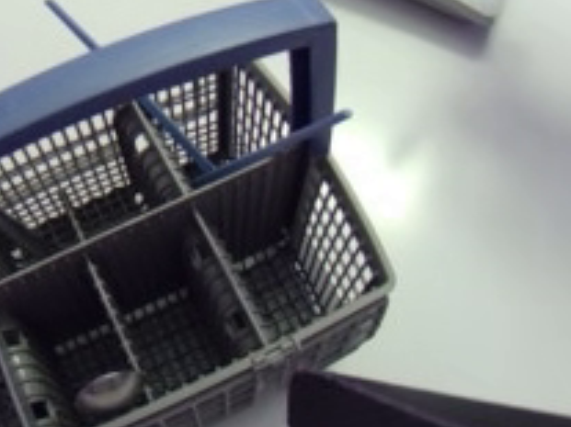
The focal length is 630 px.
**Question:** Can you see whether the surface at [459, 172] or the surface at [122, 152] is farther from the camera? Answer in a sentence.
**Answer:** Of the surface at [459, 172] and the surface at [122, 152], the more remote from the camera is the surface at [459, 172].

**Question:** Which is closest to the camera between the surface at [216, 89] and the surface at [117, 398]? Answer in a sentence.
**Answer:** For the surface at [216, 89] versus the surface at [117, 398], closer to the camera is the surface at [117, 398].

**Question:** Find the depth of the surface at [533, 373]. Answer in a sentence.
**Answer:** From the look of it, the surface at [533, 373] is 14.3 inches from the camera.

**Question:** What distance is the surface at [318, 73] from the camera at? Answer in a sentence.
**Answer:** The camera's distance to the surface at [318, 73] comes out to 8.4 inches.

**Question:** i need the depth for the surface at [514, 210]
Answer in a sentence.
**Answer:** The surface at [514, 210] is at a depth of 16.1 inches.

**Question:** I'm wondering how far the surface at [514, 210] is from the surface at [318, 73]. Answer in a sentence.
**Answer:** From the surface at [318, 73] to the surface at [514, 210] it is 9.8 inches.

**Question:** Checking: how far is the surface at [533, 373] from the surface at [216, 89]? Answer in a sentence.
**Answer:** The direct distance between the surface at [533, 373] and the surface at [216, 89] works out to 10.1 inches.

